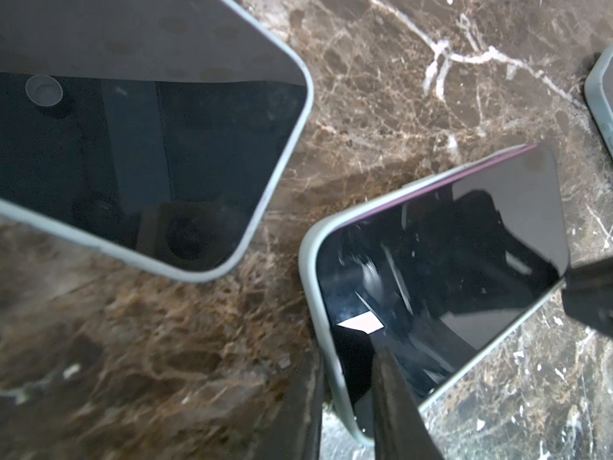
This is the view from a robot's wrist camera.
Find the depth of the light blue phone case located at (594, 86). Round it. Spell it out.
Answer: twenty-one centimetres
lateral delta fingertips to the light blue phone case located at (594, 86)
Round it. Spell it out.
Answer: right by eighteen centimetres
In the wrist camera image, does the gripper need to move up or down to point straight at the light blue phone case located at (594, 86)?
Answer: up
